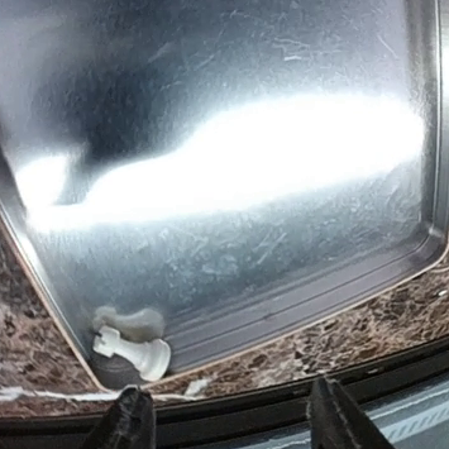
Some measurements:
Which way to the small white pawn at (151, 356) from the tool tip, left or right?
Relative to the gripper, the small white pawn at (151, 356) is on the left.
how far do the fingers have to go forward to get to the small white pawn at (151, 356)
The fingertips would draw level with the small white pawn at (151, 356) after a forward move of 5.3 cm.
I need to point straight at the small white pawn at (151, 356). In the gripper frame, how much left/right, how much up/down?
The alignment correction needed for the small white pawn at (151, 356) in the gripper's own frame is 3.1 cm left and 4.3 cm down.
